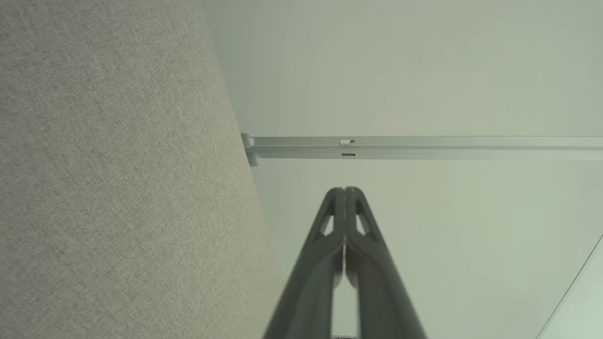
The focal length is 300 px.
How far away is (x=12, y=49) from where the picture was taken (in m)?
0.158

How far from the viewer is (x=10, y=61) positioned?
15.7 cm

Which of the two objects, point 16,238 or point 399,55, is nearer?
point 16,238

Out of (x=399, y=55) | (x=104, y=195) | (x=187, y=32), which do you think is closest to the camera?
(x=104, y=195)

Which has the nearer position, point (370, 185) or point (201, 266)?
point (201, 266)

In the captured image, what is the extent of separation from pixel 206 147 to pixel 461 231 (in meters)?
0.756

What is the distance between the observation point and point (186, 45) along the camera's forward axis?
307 millimetres

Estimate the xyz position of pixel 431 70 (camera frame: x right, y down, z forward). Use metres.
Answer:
(0.264, -0.200, 0.591)

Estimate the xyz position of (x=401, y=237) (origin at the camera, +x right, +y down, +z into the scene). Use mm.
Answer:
(299, 204, 866)

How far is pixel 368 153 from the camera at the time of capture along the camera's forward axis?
0.718m

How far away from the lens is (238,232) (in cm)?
40.8

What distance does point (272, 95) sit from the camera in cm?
69.1

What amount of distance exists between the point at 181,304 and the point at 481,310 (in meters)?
1.105

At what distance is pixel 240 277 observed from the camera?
40.7cm

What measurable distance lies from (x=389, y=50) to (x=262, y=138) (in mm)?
360

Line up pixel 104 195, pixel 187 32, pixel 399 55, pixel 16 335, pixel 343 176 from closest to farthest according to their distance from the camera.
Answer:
pixel 16 335
pixel 104 195
pixel 187 32
pixel 399 55
pixel 343 176

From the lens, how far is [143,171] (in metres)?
0.244

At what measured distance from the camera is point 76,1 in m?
0.192

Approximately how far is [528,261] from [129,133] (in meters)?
1.047

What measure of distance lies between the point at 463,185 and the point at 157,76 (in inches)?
28.10

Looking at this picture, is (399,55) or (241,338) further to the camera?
(399,55)

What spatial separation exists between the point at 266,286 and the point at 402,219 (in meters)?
0.476

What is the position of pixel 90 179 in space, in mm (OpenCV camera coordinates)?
(-131, 6, 200)
